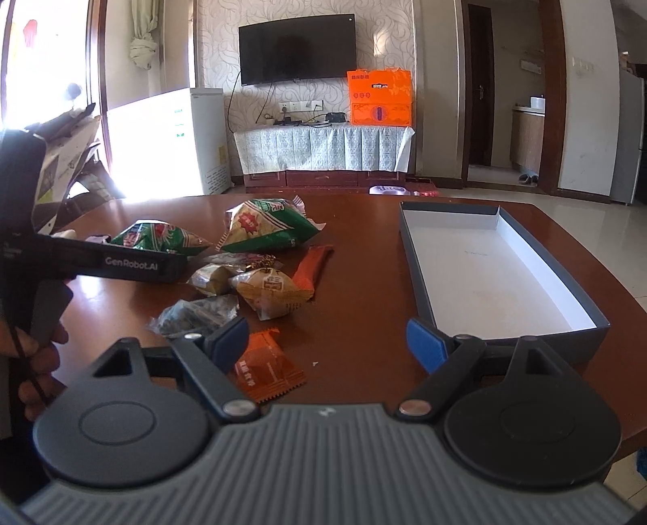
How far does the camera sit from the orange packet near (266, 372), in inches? 8.2
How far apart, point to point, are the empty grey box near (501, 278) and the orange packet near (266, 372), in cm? 28.5
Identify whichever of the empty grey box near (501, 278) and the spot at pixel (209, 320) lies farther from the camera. empty grey box near (501, 278)
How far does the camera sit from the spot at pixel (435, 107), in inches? 81.3
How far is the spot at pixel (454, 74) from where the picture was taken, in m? 1.913
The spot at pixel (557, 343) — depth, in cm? 17.6
